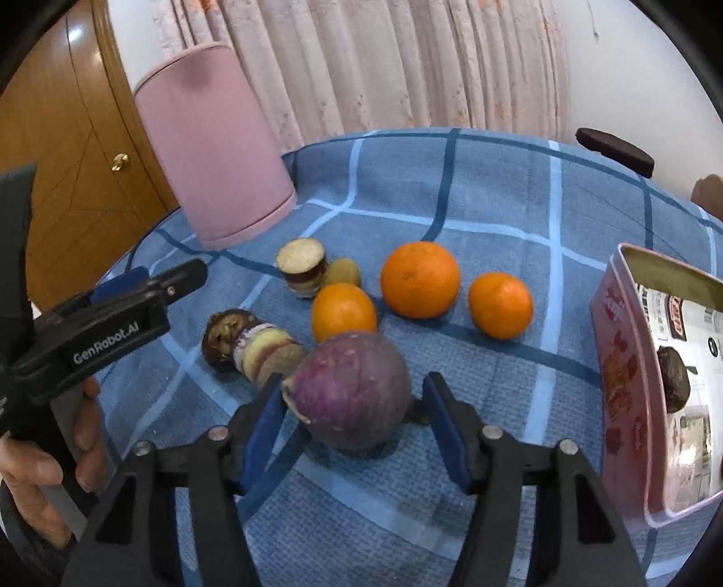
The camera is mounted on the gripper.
[request] Is point <463, 532> at a shallower depth than point <203, 161>?
[reply] yes
[request] Please report the distance between the lens and point <442, 427>.
[reply] Roughly 8.6 cm.
[request] Point <337, 182> vs point <236, 298>: is the first one farther from the camera?
[reply] yes
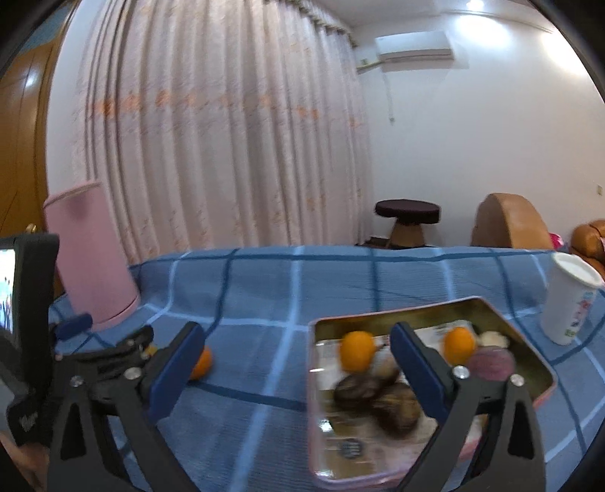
[request] Is point <356, 395> at a shallower depth than point <193, 76>?
[reply] yes
[request] Please report the distance between the lens and point <417, 151>.
[reply] Roughly 196.1 cm.
[request] Point <436, 184> vs point <267, 80>: is the first one farther from the camera?
[reply] yes
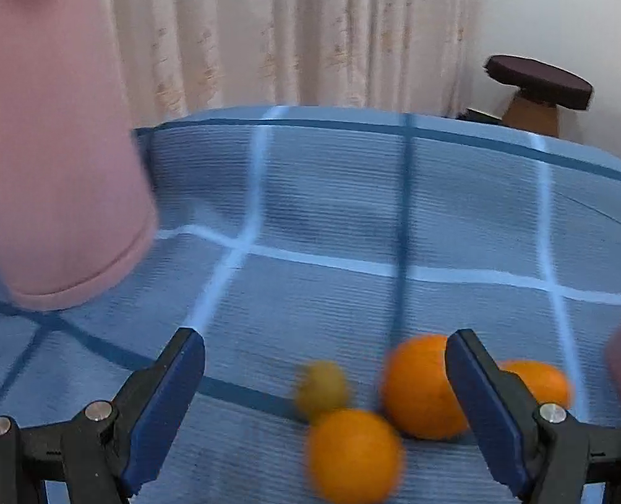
[request] Is point <212, 154> at a shallower depth than point <340, 362>?
[reply] no
[request] Please report the distance between the lens and point <393, 364>.
[reply] Roughly 15.3 cm.
[request] Point <407, 141> vs point <77, 245>: is the first one farther from the camera?
[reply] yes
